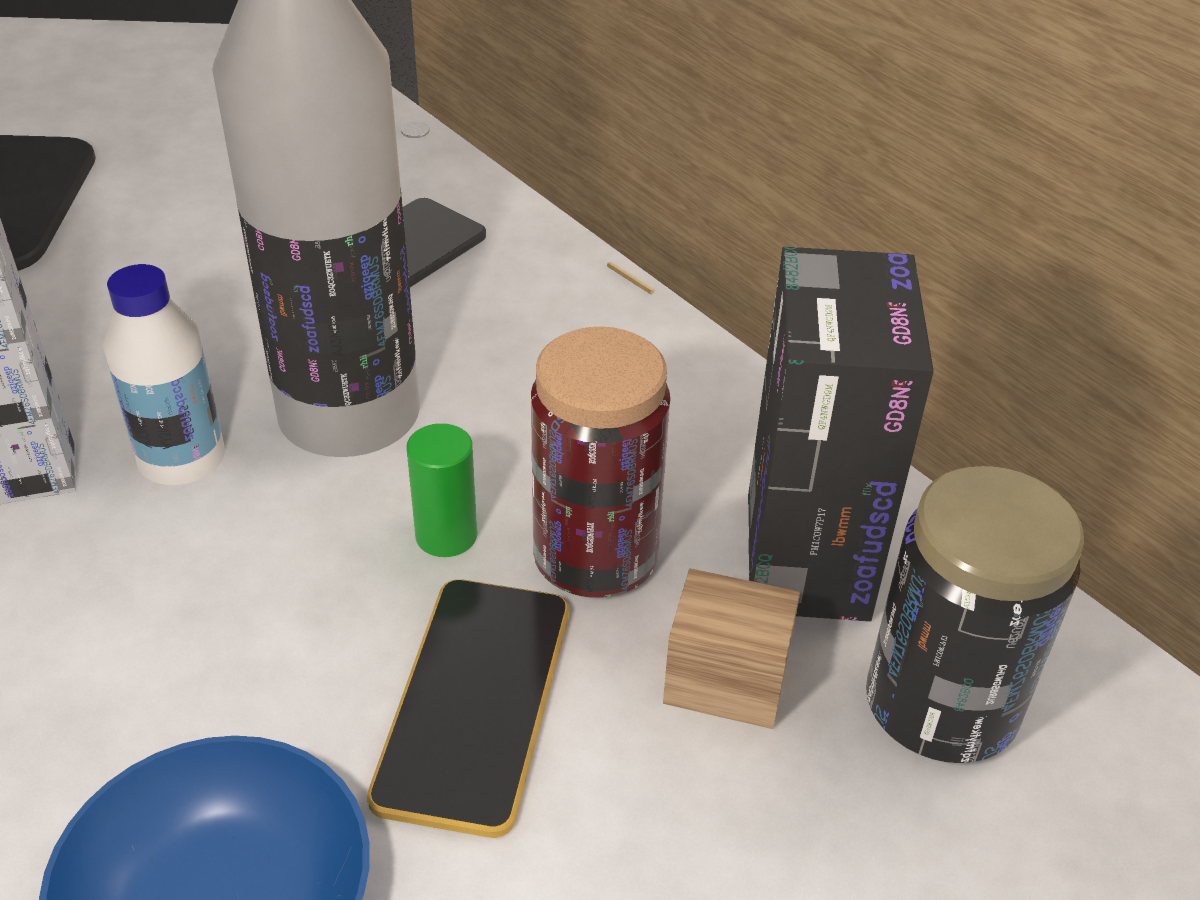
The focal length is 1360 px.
Say how much deeper the surface at x=369, y=0 sits than the cylinder near x=442, y=489. Measure in inches. Tell me briefly. By about 89.5 inches.
what's the real distance the surface at x=1057, y=589 to the box near x=837, y=426
Measure in inches. Tell me briefly. About 4.8 inches apart.
The box near x=837, y=426 is how far from the camera, in inches? Tell me briefly. 25.0 inches or so.
Quick one: depth of the phone near x=471, y=710, in inches? Tell me briefly. The phone near x=471, y=710 sits about 26.4 inches away.
Need depth of the surface at x=816, y=63 from the camera. Measure in inches. Tell me briefly. It's about 45.1 inches away.
The surface at x=489, y=18: how much farther than the surface at x=1057, y=589, in inches? Tell me briefly. 36.6 inches, approximately.
Please report the distance between the lens and the jar near x=973, y=612. Measure in inches. Tell me briefly. About 23.1 inches.
What is the distance between the camera and the surface at x=483, y=120, in inches? Tell me briefly. The camera is 63.7 inches from the surface at x=483, y=120.
